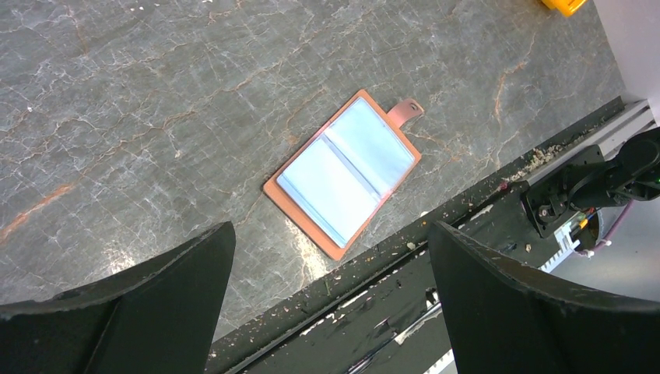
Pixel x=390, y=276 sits 363 mm from the camera.
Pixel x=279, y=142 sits 328 mm from the camera.
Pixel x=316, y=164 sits 332 mm from the camera.
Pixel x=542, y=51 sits 513 mm from the camera.
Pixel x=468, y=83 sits 440 mm from the camera.
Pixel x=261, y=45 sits 332 mm from the camera.
